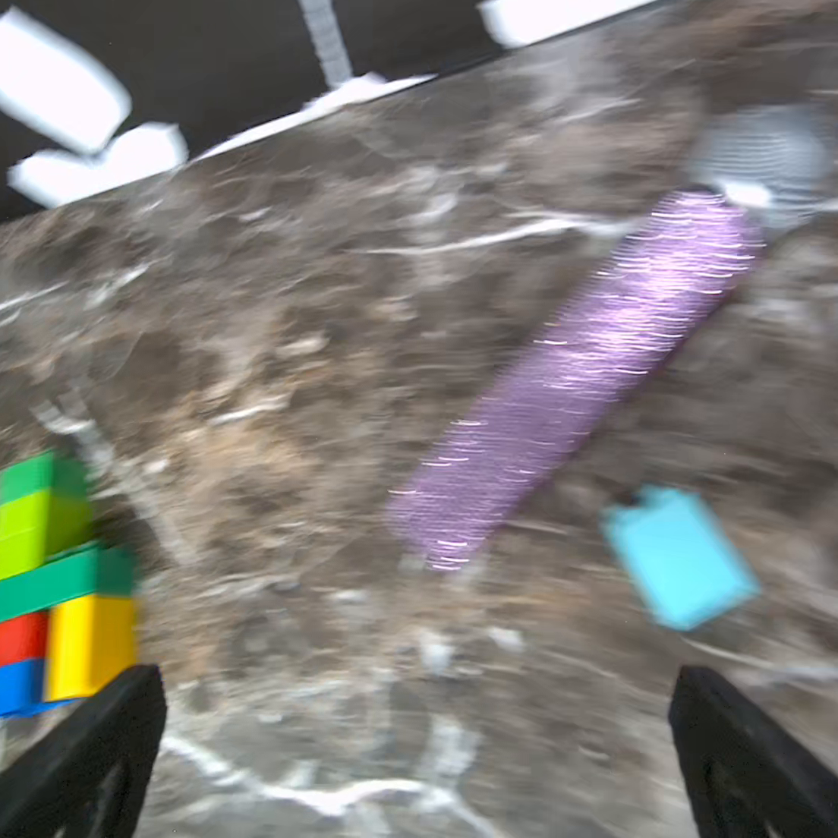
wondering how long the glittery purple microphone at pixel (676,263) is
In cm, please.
About 18 cm, I think.

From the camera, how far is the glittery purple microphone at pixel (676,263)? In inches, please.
It's roughly 8 in from the lens.

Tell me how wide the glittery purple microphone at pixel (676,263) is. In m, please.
Around 0.04 m, I'd say.

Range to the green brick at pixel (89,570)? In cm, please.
About 24 cm.

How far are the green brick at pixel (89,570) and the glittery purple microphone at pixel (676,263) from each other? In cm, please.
I'd say 29 cm.

